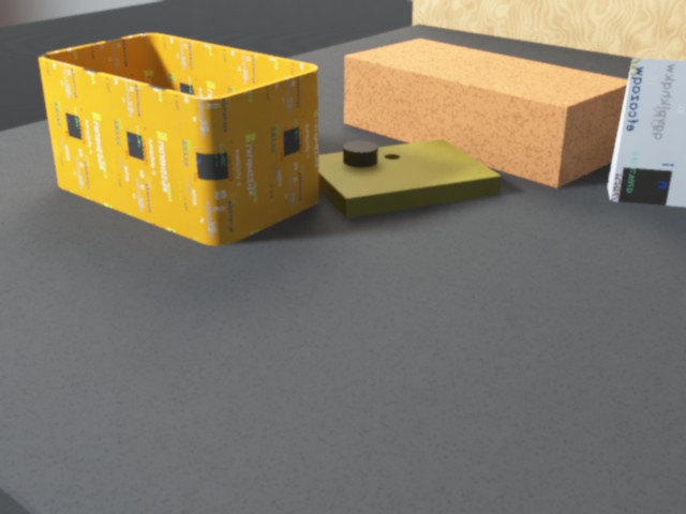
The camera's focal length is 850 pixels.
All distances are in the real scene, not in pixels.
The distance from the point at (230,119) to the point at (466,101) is 9.9 inches.
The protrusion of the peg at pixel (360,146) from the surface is 0.5 inches.
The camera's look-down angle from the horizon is 26°.
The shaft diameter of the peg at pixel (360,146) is 1.1 inches.
